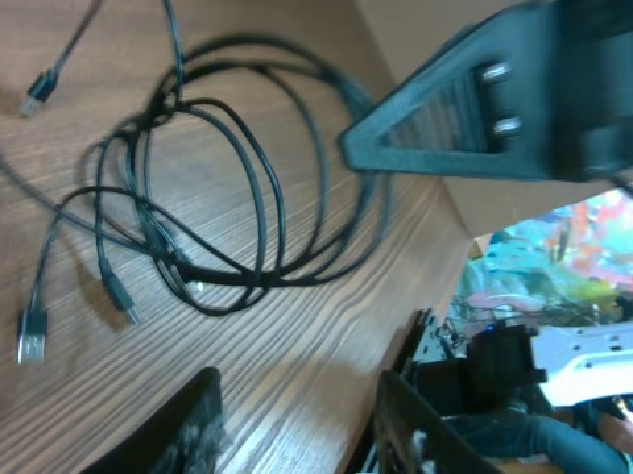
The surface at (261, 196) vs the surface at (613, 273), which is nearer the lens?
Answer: It looks like the surface at (261, 196) is nearer.
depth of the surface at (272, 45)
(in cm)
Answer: Approximately 55.3 cm.
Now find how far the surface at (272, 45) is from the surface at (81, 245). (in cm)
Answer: 38.7 cm or so.
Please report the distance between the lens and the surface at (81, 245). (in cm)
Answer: About 27.9 cm from the camera.
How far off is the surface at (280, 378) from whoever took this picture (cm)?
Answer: 37.9 cm from the camera.
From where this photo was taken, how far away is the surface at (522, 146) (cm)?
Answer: Estimated at 16.6 cm.
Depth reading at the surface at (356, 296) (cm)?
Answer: I'd estimate 51.7 cm.
